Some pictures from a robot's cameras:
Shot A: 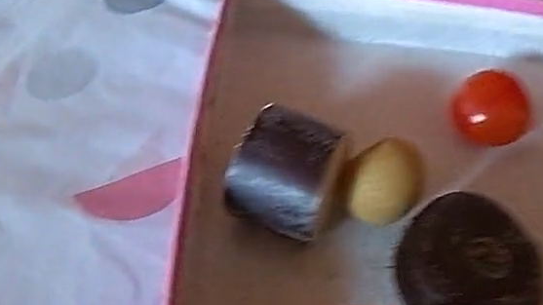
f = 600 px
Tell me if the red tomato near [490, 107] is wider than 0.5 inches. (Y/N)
Y
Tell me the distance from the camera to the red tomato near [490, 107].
8.0 inches
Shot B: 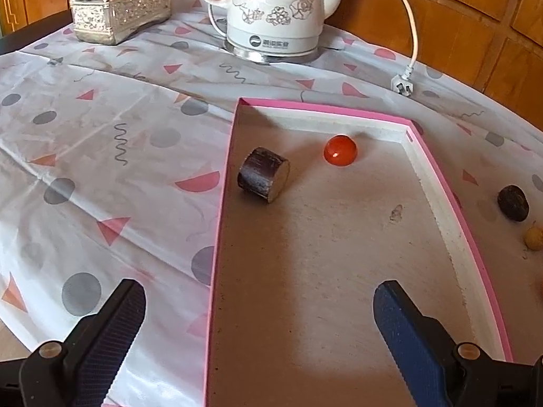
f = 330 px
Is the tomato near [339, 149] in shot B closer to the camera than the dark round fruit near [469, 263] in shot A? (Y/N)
N
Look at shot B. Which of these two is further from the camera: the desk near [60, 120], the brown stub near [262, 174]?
the desk
